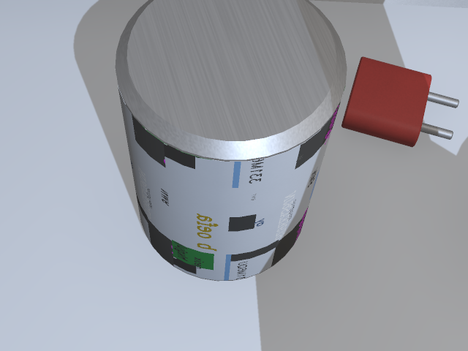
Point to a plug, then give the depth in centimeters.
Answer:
(392, 103), 33.4 centimeters

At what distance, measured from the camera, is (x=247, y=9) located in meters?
0.231

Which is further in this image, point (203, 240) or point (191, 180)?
point (203, 240)

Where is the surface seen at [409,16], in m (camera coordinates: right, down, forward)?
(0.094, -0.085, 0.378)

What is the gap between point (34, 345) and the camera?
285 mm

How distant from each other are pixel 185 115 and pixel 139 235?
113mm

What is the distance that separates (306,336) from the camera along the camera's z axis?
0.292 meters

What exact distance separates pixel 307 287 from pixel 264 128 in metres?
0.114

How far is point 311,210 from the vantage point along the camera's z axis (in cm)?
32.0

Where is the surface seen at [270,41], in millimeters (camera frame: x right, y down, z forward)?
(12, -43, 225)

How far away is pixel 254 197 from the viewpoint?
231 millimetres

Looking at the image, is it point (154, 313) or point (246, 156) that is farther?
point (154, 313)

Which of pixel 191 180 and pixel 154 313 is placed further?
pixel 154 313

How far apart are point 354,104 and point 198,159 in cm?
14.2

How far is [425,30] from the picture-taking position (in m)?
0.374

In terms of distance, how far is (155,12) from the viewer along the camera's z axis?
229 millimetres

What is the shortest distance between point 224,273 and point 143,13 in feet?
0.374

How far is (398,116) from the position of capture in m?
0.330
